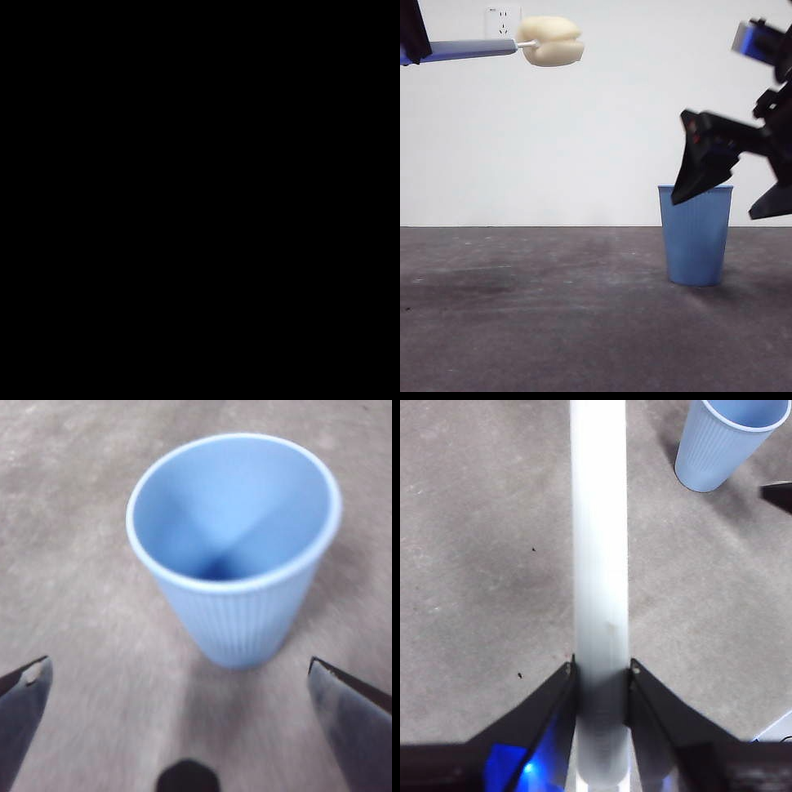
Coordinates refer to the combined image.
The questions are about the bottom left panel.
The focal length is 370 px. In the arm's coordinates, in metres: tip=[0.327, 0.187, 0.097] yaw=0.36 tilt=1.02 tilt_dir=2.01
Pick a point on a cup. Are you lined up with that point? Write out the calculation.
Cup: at (237, 547)
Spot straight below the gripper: (199, 733)
Offset right in the picture ≈ 0.028 m
Offset up in the picture ≈ 0.088 m
Picture right, in the arm's axes = (cos(yaw), sin(yaw)) = (cos(0.36), sin(0.36)) = (0.936, 0.352)
Picture up, in the arm's axes = (-sin(yaw), cos(yaw)) = (-0.352, 0.936)
Move = offset right × picture right + offset up × picture up = 0.028 × (0.936, 0.352) + 0.088 × (-0.352, 0.936) = (-0.005, 0.092) m
Target = tip + move = (0.327, 0.187) + (-0.005, 0.092) = (0.322, 0.279) m
Distance to move = √((-0.005)² + 0.092²) = 0.092 m
Lined up (within 0.02 m)? 0.092 ≥ 0.02, so no
